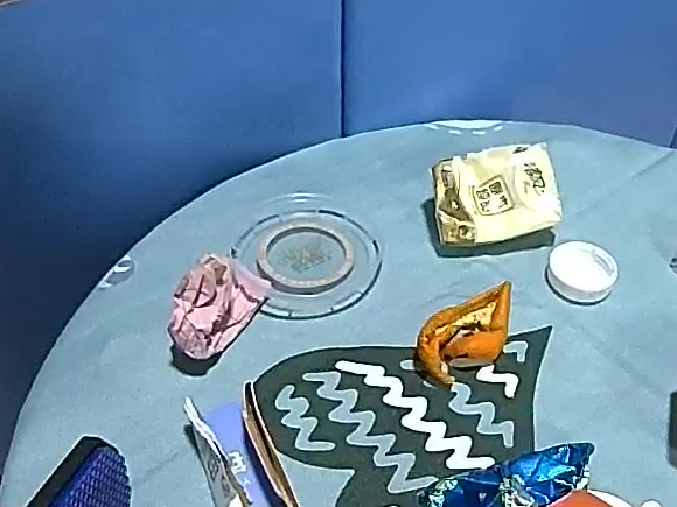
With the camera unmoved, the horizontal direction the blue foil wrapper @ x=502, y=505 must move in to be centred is left.
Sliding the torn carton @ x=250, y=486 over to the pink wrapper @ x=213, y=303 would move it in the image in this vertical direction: up.
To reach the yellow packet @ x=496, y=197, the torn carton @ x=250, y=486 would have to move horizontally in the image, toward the right.
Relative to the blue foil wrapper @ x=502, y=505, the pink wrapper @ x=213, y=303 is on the left in the image.
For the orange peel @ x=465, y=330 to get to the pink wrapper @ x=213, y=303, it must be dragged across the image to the left.
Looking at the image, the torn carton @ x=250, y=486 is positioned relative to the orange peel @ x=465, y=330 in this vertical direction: down.
